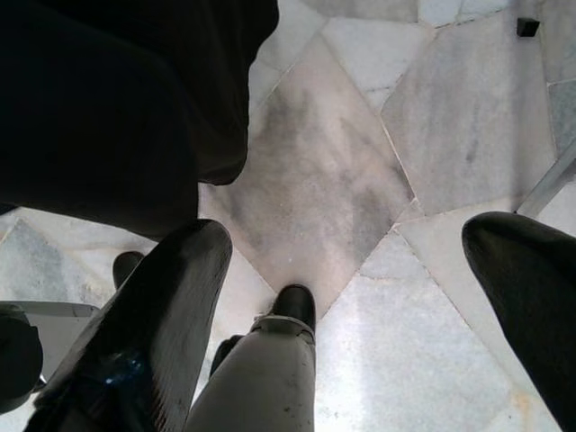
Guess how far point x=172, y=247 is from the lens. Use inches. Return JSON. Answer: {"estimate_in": 3.1}
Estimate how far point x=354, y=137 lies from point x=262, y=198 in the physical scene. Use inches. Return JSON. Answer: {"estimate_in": 7.2}
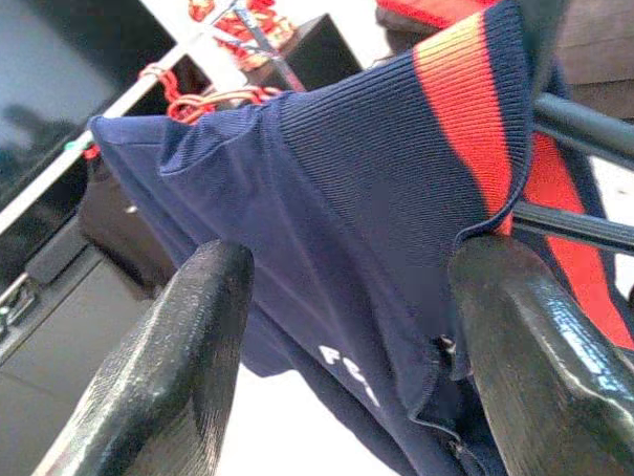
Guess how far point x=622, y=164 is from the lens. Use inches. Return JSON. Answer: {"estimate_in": 3.1}
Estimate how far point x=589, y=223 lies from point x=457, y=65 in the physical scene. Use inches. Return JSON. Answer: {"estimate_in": 1.8}
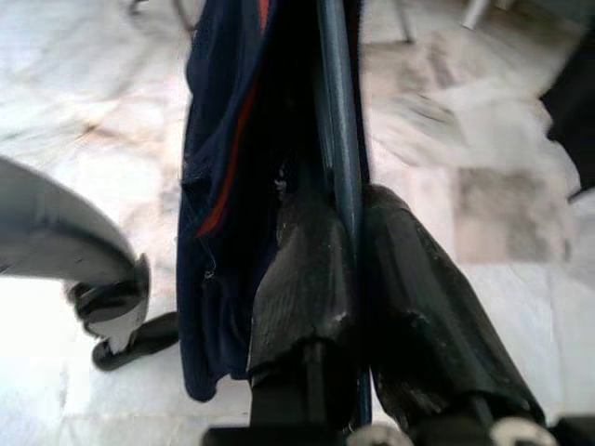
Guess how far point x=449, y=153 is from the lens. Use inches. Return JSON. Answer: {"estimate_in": 44.4}
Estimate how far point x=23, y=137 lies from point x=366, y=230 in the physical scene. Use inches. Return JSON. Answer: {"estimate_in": 52.5}
